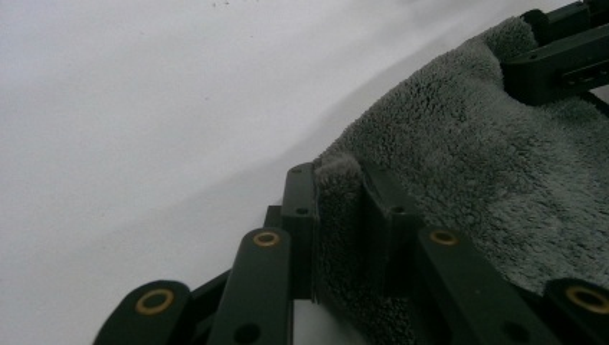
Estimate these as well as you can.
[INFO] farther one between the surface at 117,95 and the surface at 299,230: the surface at 117,95
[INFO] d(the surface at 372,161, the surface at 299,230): 0.041 m
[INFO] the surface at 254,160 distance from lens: 0.118 m
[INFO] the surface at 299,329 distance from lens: 0.092 m
